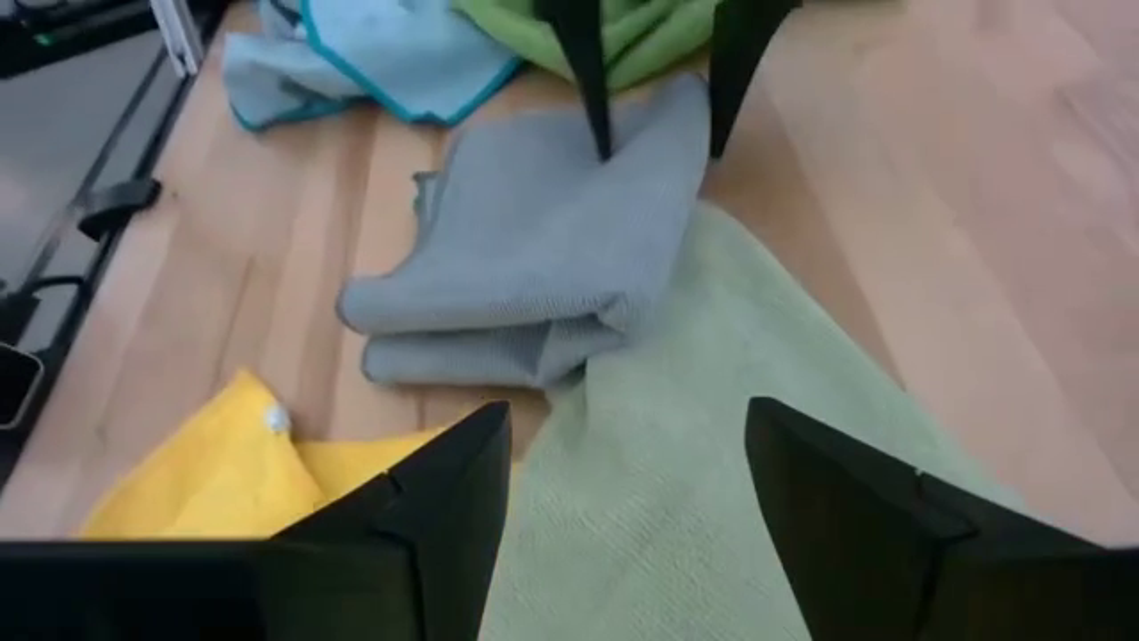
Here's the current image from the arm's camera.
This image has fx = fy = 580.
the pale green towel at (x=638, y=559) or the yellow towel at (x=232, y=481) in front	pale green towel
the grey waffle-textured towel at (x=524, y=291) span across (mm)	147
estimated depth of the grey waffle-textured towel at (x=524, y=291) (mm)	214
